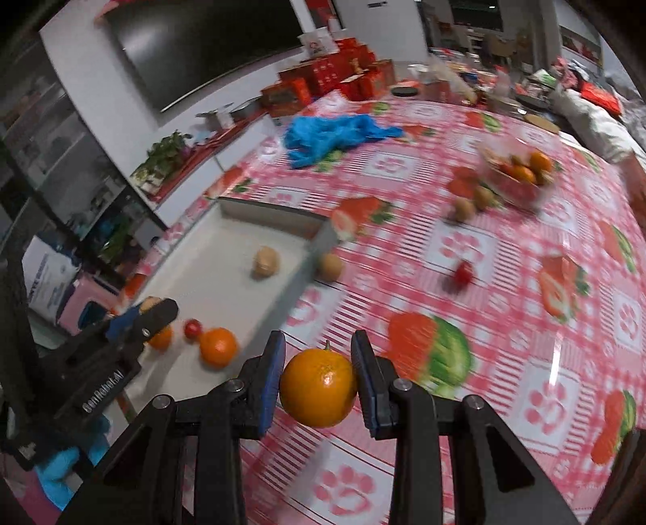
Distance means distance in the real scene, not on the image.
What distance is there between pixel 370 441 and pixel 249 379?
132mm

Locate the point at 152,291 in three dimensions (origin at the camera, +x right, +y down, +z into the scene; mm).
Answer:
(-233, 21, 296)

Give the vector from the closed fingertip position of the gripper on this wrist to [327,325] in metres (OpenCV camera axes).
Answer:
(0.009, 0.008, 0.092)

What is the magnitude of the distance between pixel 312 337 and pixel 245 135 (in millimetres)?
1852

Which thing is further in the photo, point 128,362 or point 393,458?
point 393,458

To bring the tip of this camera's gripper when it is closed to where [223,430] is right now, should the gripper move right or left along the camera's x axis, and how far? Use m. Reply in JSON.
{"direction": "left", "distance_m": 0.025}

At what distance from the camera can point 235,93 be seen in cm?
161.9

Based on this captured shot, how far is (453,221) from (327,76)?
2.066 meters

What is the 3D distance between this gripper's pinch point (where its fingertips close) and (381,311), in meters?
0.102

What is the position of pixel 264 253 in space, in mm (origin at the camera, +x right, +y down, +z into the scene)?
(-55, -24, 257)

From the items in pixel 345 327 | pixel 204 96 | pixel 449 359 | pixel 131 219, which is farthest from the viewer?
pixel 204 96

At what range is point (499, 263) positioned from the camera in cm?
19.9

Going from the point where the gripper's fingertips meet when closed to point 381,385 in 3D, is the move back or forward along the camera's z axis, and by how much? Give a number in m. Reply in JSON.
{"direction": "back", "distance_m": 0.055}

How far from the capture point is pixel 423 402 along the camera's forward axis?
0.062 meters

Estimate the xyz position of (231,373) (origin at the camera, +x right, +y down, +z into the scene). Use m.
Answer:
(-0.071, 0.081, 0.188)

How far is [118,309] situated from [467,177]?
544 mm

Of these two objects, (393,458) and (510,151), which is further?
(510,151)

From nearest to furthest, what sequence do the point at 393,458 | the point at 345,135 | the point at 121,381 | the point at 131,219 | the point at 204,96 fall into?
the point at 121,381 < the point at 393,458 < the point at 345,135 < the point at 131,219 < the point at 204,96

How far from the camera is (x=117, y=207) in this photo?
1.093 meters

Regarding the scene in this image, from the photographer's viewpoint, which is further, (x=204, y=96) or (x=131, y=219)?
(x=204, y=96)

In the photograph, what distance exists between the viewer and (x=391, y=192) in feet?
0.968

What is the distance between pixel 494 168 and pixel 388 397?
0.933 feet

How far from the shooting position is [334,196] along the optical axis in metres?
0.322

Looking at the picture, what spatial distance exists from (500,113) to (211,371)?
81.2cm

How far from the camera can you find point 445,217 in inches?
9.81

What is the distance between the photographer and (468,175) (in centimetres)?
27.8

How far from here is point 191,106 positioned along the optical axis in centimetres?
137.9
